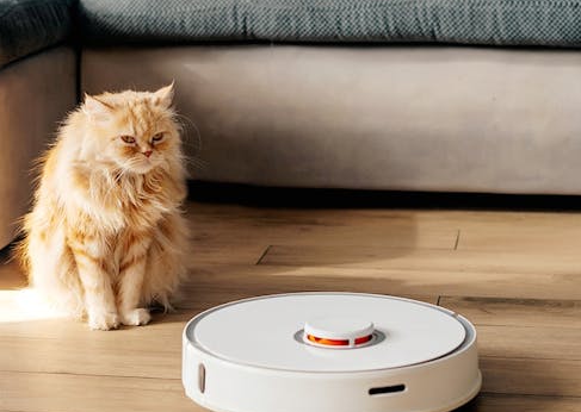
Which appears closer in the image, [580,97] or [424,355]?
[424,355]

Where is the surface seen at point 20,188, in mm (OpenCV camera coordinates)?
(-541, -35, 2348)

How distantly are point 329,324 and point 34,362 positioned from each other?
1.62 feet

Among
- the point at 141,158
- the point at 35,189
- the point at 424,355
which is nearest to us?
the point at 424,355

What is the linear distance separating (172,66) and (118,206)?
0.79 meters

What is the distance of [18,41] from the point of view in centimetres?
226

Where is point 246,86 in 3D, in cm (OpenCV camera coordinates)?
(-10, -27, 263)

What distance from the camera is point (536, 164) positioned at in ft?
8.45

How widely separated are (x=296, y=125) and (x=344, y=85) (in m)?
0.14

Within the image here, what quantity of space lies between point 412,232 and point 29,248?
86 cm

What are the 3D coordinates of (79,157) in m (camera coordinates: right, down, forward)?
(-0.35, -0.08, 1.92)

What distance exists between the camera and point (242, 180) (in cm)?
271

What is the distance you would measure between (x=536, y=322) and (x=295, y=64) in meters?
0.91

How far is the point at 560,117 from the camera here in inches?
100

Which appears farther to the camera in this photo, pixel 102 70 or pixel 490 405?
pixel 102 70

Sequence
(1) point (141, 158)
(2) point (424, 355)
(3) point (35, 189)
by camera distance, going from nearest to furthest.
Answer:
(2) point (424, 355), (1) point (141, 158), (3) point (35, 189)

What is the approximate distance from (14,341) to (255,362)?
21.6 inches

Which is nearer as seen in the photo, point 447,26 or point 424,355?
point 424,355

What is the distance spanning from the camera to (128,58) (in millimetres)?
2681

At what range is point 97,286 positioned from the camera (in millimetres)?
1925

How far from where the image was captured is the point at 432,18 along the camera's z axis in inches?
98.1

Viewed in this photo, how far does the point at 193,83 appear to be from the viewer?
104 inches

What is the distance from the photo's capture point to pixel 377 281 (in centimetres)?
219
